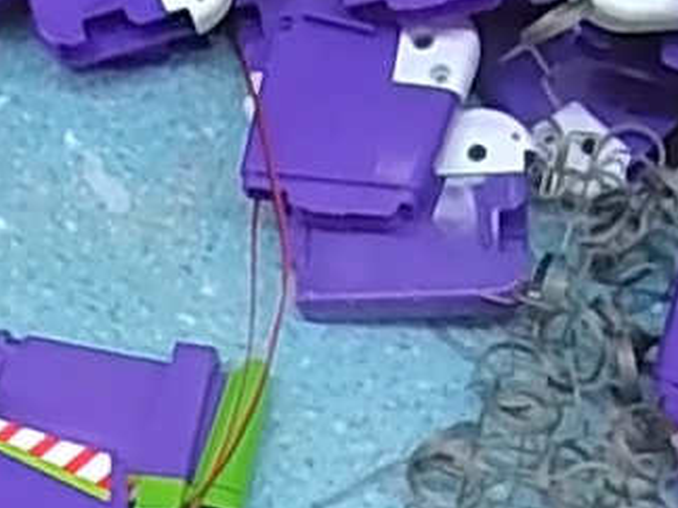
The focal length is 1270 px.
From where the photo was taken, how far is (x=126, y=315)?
0.320 m

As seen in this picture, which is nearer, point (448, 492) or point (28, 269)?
point (448, 492)

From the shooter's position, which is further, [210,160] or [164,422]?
[210,160]

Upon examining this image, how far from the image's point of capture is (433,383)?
1.017ft

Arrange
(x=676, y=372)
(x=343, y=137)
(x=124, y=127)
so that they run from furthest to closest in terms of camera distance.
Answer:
1. (x=124, y=127)
2. (x=343, y=137)
3. (x=676, y=372)

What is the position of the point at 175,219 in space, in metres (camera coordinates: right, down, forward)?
(-0.043, -0.009, 0.332)

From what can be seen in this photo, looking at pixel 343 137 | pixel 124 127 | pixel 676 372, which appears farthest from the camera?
pixel 124 127

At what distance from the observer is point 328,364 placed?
31.3 cm

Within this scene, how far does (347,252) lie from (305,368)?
3.0 cm

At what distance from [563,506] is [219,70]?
0.151 m

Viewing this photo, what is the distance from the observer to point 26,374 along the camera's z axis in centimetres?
30.7

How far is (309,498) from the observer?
298mm

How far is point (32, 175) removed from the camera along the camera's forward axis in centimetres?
33.9

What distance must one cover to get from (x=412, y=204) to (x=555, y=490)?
0.245 ft

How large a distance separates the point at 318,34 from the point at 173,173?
54 millimetres

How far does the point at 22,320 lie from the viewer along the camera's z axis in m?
0.320

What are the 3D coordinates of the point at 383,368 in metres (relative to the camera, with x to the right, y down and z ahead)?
(0.011, 0.028, 0.312)

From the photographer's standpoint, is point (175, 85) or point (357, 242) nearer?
point (357, 242)

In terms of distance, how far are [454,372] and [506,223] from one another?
3.9 cm

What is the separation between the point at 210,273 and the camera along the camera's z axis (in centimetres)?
32.5

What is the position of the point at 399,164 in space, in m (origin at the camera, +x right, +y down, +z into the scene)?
(0.015, -0.022, 0.310)

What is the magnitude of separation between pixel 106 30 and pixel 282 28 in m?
0.047

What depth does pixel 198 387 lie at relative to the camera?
0.988ft
